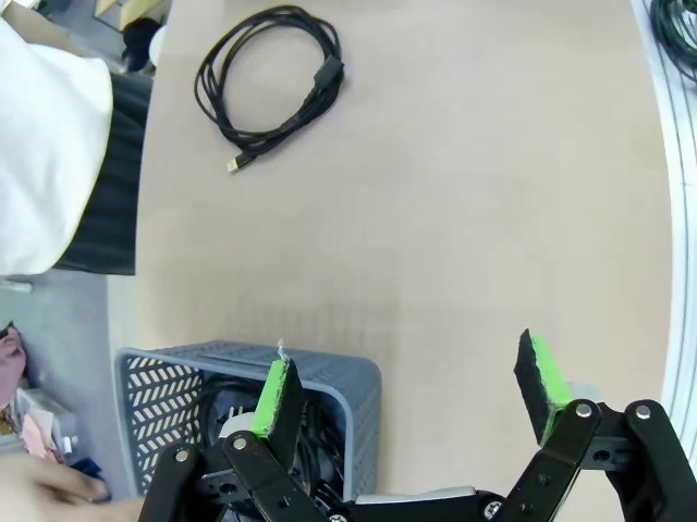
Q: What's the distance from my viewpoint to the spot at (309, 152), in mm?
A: 384 millimeters
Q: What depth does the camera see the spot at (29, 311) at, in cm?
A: 199.5 centimeters
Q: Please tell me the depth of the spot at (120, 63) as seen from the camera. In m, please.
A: 1.564 meters
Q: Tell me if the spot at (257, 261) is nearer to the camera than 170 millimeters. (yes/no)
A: No
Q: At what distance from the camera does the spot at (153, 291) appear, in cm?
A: 44.3 centimeters
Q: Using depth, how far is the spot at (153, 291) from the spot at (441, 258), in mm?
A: 339 millimeters
